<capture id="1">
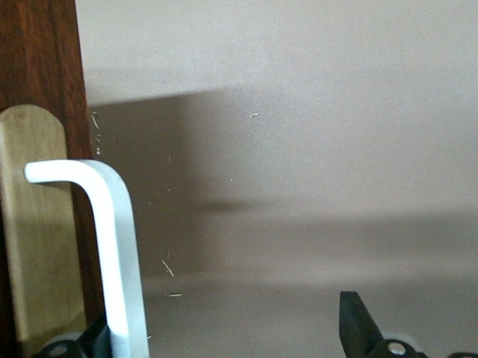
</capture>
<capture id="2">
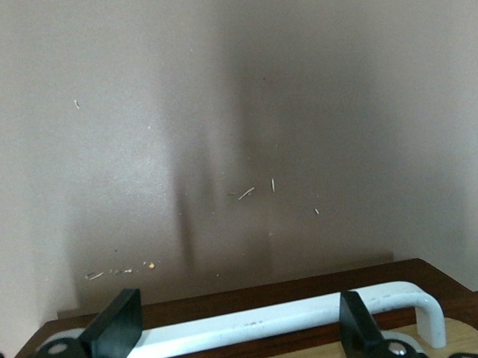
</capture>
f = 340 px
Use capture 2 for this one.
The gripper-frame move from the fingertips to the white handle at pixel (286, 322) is two centimetres right, one centimetre down and one centimetre back.
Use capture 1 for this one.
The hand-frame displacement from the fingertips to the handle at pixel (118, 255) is four centimetres left, four centimetres up and five centimetres back.
